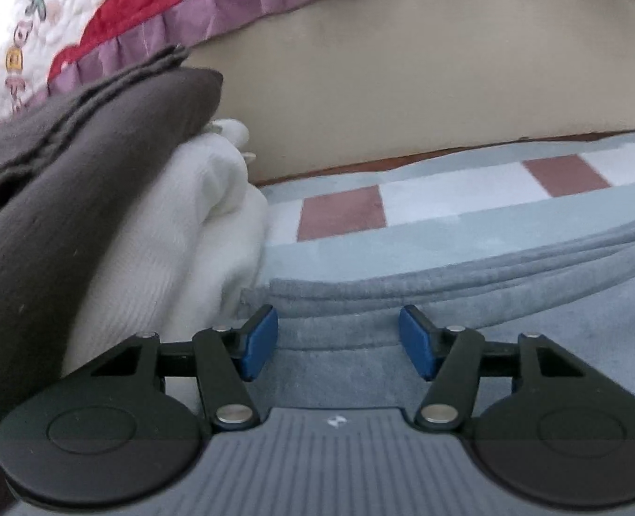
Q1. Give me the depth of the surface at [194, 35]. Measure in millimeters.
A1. 263 mm

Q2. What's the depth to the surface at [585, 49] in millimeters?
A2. 215 mm

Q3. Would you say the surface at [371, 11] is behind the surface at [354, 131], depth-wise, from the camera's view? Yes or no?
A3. no

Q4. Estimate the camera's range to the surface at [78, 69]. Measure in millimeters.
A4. 283 mm

